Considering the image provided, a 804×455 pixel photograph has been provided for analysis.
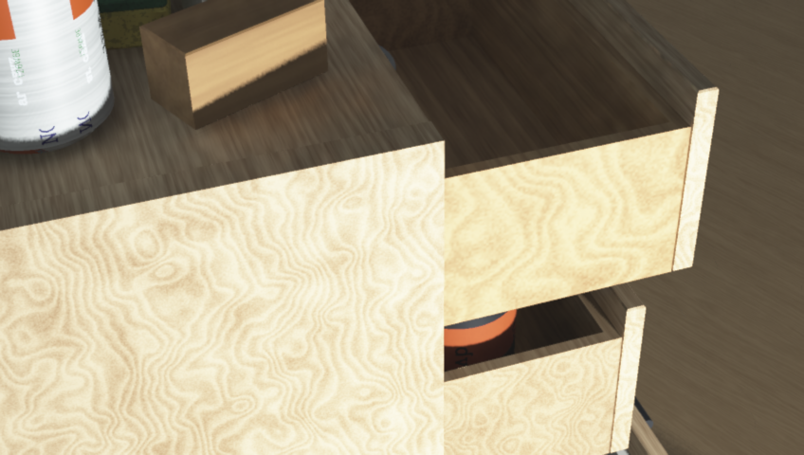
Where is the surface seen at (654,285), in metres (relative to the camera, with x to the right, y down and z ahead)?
(0.520, 0.120, 2.638)

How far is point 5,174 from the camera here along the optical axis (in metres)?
0.57

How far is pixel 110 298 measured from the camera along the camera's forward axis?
57.7 cm

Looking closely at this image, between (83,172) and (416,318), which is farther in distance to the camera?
(416,318)

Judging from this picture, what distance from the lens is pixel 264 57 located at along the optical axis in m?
0.61

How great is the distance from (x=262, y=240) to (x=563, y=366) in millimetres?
238

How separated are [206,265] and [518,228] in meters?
0.18

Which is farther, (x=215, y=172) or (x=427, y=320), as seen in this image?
(x=427, y=320)

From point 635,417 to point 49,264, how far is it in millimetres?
448

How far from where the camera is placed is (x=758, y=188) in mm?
2906

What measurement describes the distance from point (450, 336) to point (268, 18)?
0.774ft

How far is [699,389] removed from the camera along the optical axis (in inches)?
94.34

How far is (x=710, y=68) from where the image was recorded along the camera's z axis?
3334 millimetres

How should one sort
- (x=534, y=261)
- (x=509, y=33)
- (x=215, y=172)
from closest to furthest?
1. (x=215, y=172)
2. (x=534, y=261)
3. (x=509, y=33)

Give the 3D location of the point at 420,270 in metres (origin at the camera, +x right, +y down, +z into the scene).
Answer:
(0.009, 0.021, 0.628)

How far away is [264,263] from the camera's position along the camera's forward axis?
0.59 meters

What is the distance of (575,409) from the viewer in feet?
2.54
